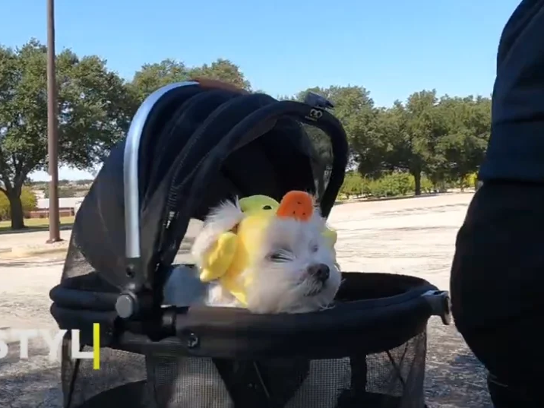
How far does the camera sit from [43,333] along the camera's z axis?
5192 mm

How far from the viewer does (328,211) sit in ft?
8.48

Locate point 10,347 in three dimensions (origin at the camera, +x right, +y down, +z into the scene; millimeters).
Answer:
(-1892, 1038, 4907)

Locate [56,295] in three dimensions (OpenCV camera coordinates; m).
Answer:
(-0.59, 0.25, 1.86)

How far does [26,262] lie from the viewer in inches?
438

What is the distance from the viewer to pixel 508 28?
801 mm

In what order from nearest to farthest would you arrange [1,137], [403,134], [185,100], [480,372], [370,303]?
[370,303] → [185,100] → [480,372] → [1,137] → [403,134]

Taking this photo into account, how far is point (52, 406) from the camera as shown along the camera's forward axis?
3508 millimetres

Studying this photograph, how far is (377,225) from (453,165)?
29.6 meters

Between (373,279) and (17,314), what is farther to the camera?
(17,314)

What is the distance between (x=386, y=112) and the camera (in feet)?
144

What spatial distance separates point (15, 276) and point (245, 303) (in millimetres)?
8259

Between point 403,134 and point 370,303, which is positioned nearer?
point 370,303

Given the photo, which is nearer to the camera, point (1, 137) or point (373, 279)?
point (373, 279)

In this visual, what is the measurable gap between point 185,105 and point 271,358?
90 centimetres

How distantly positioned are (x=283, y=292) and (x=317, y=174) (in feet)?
3.26

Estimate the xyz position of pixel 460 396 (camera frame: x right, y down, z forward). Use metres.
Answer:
(0.99, 1.01, 3.56)

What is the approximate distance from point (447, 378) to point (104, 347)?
103 inches

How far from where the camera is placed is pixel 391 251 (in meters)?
10.5

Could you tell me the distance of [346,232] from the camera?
48.8ft

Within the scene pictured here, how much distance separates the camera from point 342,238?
43.2 feet

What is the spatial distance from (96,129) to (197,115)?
2192 centimetres

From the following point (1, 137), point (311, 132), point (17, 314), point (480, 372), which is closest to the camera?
point (311, 132)
